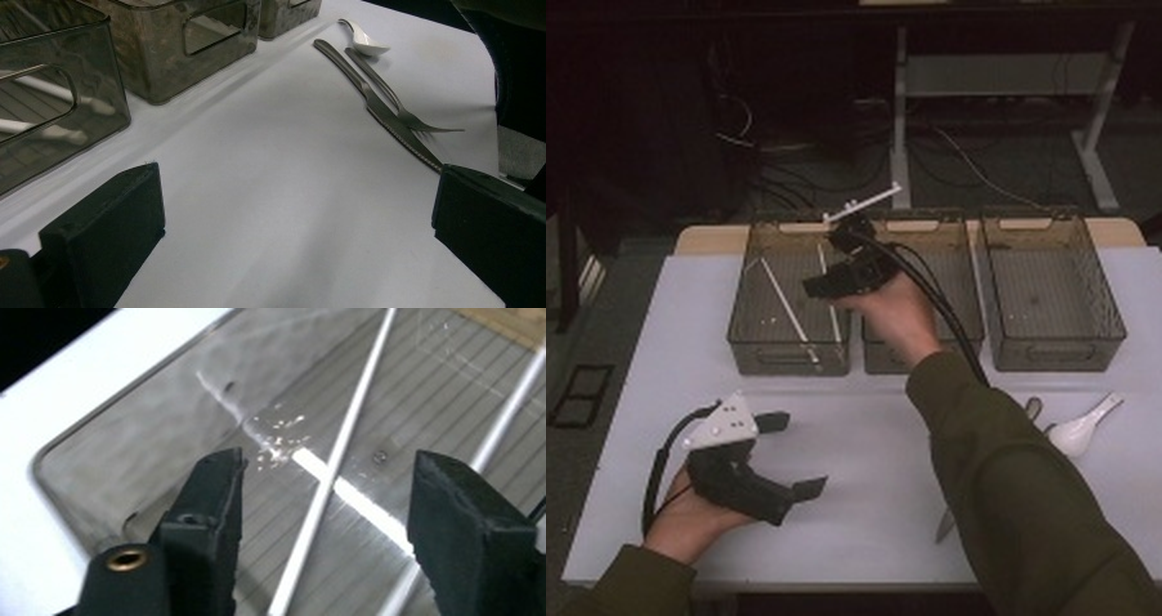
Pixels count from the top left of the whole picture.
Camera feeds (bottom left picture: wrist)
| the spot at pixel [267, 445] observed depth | 10.1 in |
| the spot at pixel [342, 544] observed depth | 8.8 in |
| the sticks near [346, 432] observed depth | 9.8 in |
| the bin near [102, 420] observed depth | 7.8 in |
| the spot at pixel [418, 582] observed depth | 8.1 in |
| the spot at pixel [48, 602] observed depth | 9.5 in |
